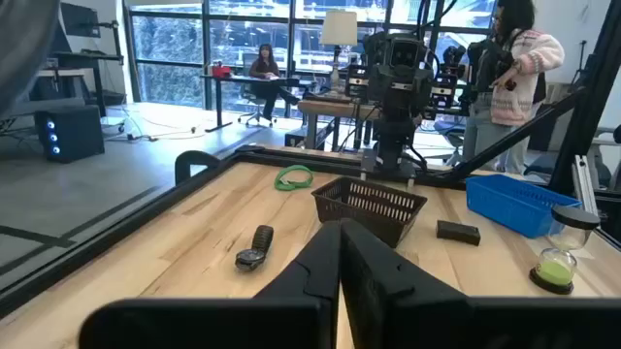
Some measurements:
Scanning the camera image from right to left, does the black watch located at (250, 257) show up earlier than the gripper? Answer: no
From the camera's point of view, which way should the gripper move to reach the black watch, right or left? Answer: left
